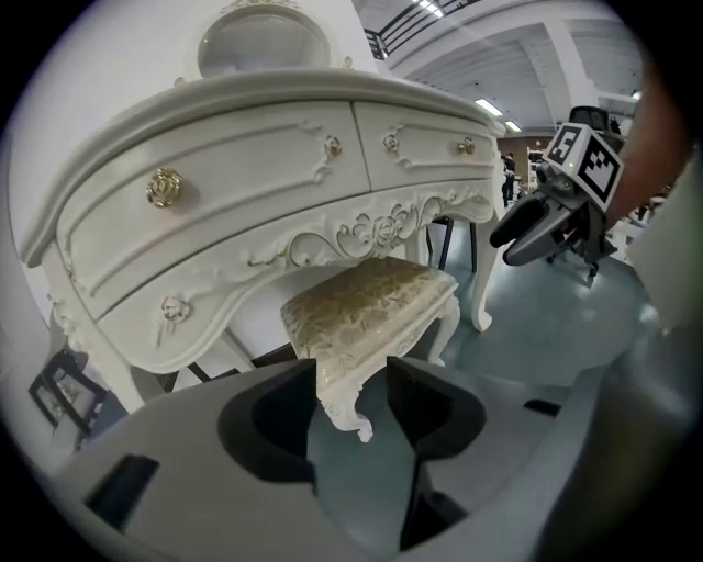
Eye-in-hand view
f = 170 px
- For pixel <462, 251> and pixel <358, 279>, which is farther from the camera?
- pixel <462, 251>
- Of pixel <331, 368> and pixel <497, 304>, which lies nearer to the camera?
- pixel <331, 368>
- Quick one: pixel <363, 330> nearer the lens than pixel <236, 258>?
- no
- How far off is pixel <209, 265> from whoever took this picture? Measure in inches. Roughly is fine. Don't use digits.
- five inches
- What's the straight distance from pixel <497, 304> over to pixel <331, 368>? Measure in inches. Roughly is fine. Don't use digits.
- thirty-five inches
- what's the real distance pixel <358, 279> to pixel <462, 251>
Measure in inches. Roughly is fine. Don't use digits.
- thirty-nine inches
